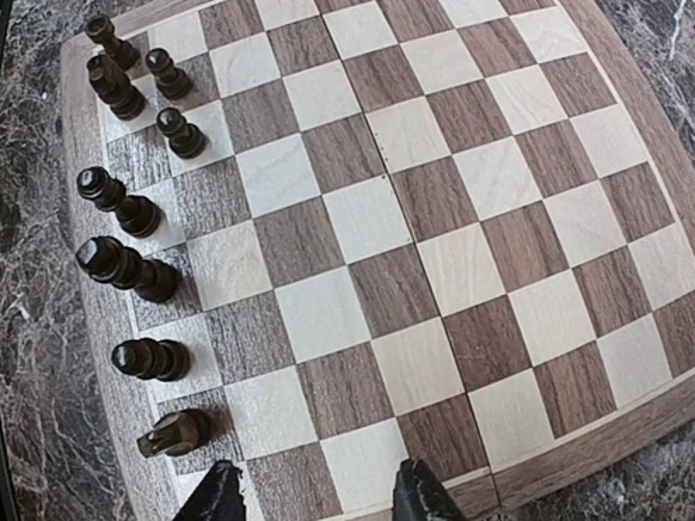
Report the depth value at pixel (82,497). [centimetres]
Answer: Close to 19.0 cm.
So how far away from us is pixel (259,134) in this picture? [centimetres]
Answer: Pixel (259,134) sits about 20.1 cm away.
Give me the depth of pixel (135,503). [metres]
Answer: 0.168 m from the camera.
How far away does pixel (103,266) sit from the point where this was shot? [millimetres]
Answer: I'd estimate 140 mm.
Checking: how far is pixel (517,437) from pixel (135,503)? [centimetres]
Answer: approx 15.5 cm
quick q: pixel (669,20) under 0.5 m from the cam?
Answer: yes
